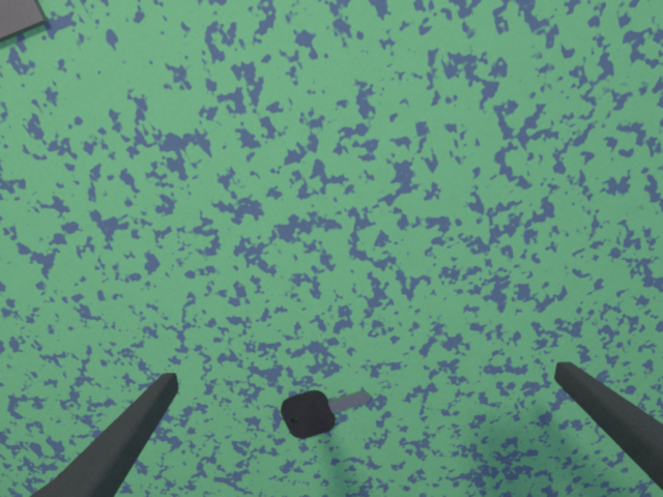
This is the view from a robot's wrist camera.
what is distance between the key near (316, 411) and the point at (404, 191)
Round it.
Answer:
13cm
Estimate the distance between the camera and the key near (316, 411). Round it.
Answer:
20cm
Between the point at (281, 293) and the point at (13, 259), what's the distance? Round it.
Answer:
13cm
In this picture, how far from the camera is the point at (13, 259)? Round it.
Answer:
17cm
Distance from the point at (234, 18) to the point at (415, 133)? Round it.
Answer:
9cm
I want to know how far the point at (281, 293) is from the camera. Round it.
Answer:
18cm
